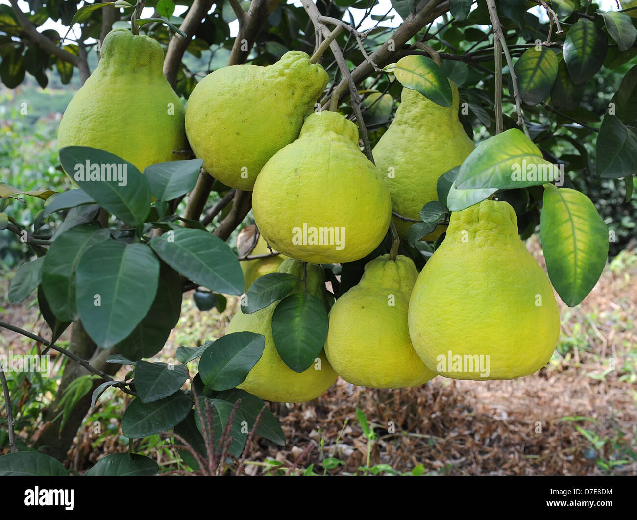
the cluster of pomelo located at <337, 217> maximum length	655 mm
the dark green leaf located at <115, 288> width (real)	98 mm
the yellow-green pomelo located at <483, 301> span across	165 mm
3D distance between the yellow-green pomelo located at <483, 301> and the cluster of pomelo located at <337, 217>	186 mm
